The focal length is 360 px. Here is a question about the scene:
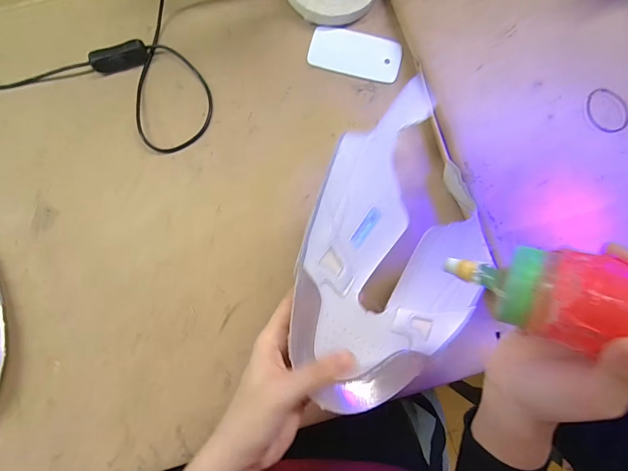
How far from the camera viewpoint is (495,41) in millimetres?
387

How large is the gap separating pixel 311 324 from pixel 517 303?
0.451 feet

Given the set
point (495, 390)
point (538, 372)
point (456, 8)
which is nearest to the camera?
point (538, 372)

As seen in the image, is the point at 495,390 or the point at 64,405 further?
the point at 64,405

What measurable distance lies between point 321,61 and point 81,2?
0.948 ft

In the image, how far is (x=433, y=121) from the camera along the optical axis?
384mm

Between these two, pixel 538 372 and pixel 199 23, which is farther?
pixel 199 23

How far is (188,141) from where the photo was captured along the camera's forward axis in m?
0.399

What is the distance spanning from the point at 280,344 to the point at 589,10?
481 millimetres

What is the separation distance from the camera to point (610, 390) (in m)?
0.183

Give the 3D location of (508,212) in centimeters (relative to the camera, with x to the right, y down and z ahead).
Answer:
(19.0, -2.3, 35.6)

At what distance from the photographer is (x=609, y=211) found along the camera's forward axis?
36.1 cm

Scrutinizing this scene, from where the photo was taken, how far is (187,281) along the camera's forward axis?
375 millimetres

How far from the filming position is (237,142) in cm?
39.8

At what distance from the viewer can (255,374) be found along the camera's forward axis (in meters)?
0.264

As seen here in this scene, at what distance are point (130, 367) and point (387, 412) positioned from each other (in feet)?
1.191

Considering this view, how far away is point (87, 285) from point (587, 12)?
61.1 cm

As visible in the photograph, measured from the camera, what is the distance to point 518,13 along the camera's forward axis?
392 mm

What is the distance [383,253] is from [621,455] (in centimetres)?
39.3

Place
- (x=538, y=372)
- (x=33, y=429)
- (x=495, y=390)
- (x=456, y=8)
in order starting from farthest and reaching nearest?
(x=456, y=8), (x=33, y=429), (x=495, y=390), (x=538, y=372)

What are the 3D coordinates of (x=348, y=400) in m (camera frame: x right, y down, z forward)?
(0.027, 0.128, 0.280)

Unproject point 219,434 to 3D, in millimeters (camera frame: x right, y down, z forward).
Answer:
(-66, 140, 257)
